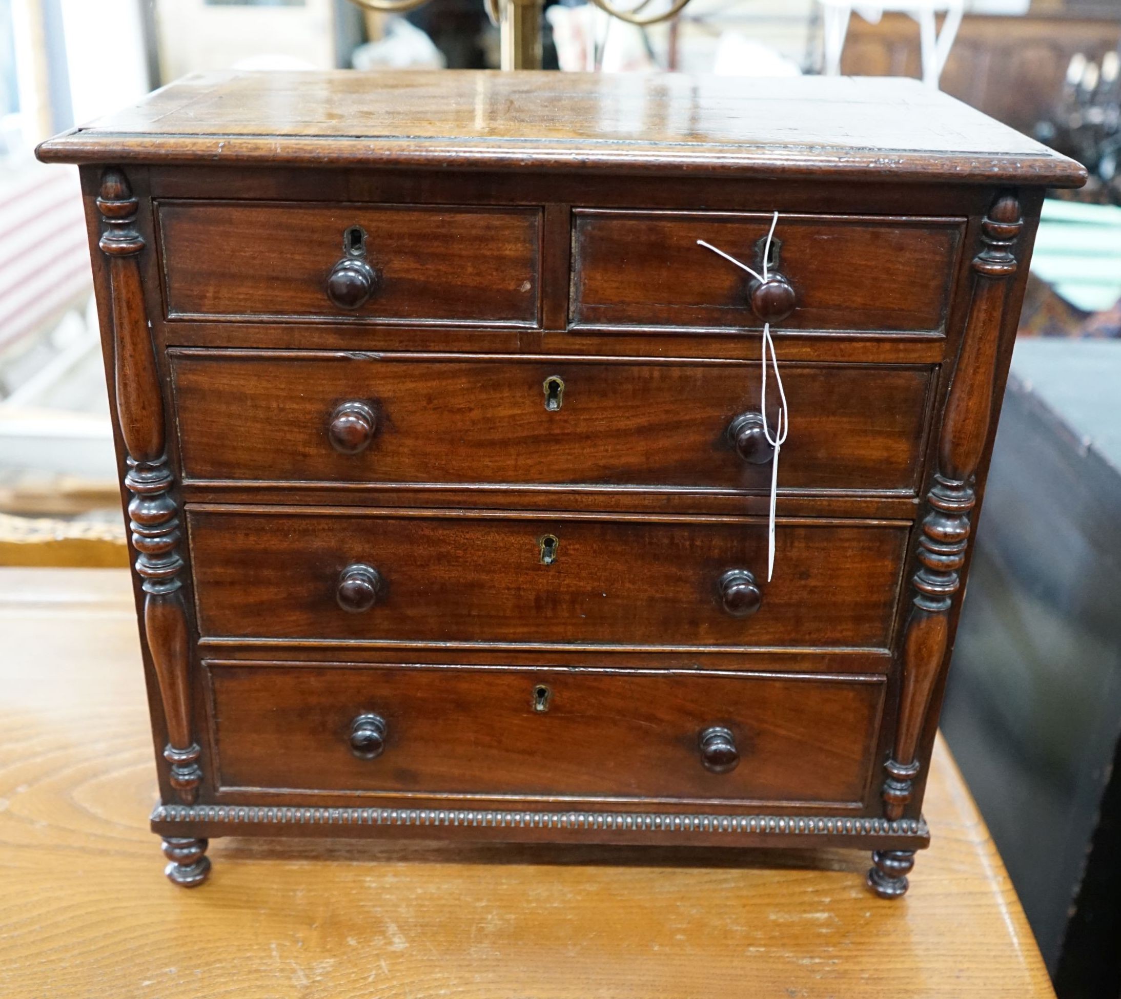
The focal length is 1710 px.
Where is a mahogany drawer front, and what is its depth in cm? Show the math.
Position in the image: (541, 422)
Endpoints: (176, 406), (921, 428)
Span in the image = sqrt((921 - 176)^2 + (428 - 406)^2) = 745 px
Real span ≈ 29.4 cm
Distance = focal length * real span / span in the image = 1710 * 29.4 / 745 = 67.5 cm
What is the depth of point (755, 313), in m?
0.65
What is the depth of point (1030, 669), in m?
0.86
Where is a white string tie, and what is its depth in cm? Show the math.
Position in the image: (781, 393)
Endpoints: (768, 581), (771, 219)
Span in the image = sqrt((771 - 768)^2 + (581 - 219)^2) = 362 px
Real span ≈ 14.2 cm
Distance = focal length * real span / span in the image = 1710 * 14.2 / 362 = 67.1 cm
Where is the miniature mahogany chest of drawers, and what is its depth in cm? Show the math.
Position in the image: (549, 449)
Endpoints: (126, 465), (989, 425)
Span in the image = sqrt((989 - 126)^2 + (465 - 425)^2) = 864 px
Real span ≈ 34.4 cm
Distance = focal length * real span / span in the image = 1710 * 34.4 / 864 = 68.1 cm
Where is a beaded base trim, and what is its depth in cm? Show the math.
Position in the image: (544, 822)
Endpoints: (151, 816), (925, 828)
Span in the image = sqrt((925 - 151)^2 + (828 - 816)^2) = 774 px
Real span ≈ 33.6 cm
Distance = focal length * real span / span in the image = 1710 * 33.6 / 774 = 74.2 cm
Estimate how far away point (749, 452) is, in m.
0.67
